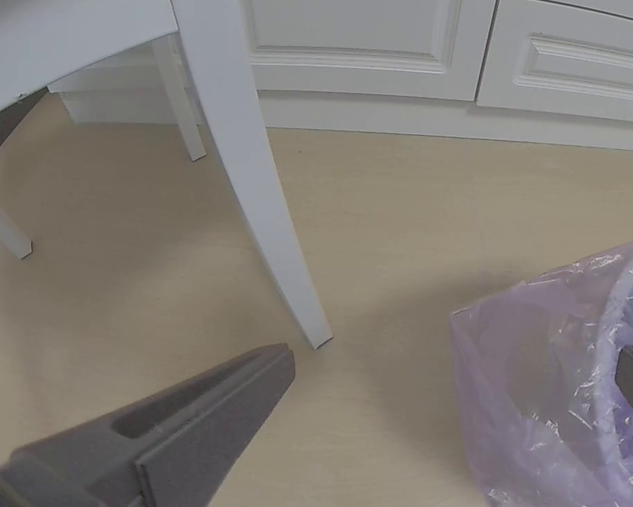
As for the spot at (611, 269) and the spot at (133, 157), the farther away is the spot at (133, 157).
The spot at (566, 118) is at a depth of 46 centimetres.
The z-distance from the camera to the spot at (307, 82) is 51 centimetres.
